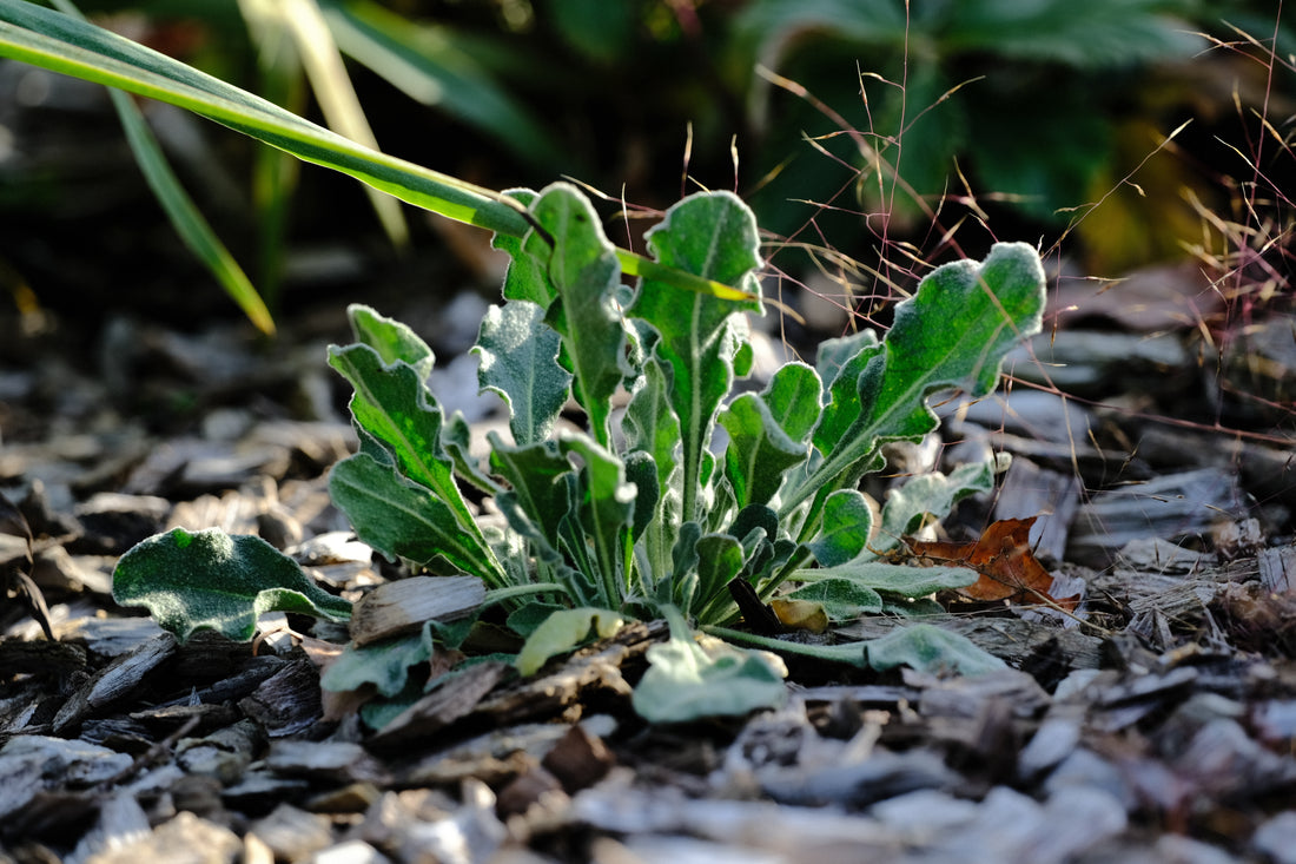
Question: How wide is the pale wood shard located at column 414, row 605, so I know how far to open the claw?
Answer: About 0.6 inches

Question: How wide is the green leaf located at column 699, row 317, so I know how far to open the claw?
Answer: About 1.4 inches

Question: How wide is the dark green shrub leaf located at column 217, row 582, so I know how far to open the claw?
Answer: About 1.1 inches

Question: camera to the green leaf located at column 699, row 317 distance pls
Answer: About 16.9 inches

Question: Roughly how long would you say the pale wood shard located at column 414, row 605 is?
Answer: About 1.6 inches

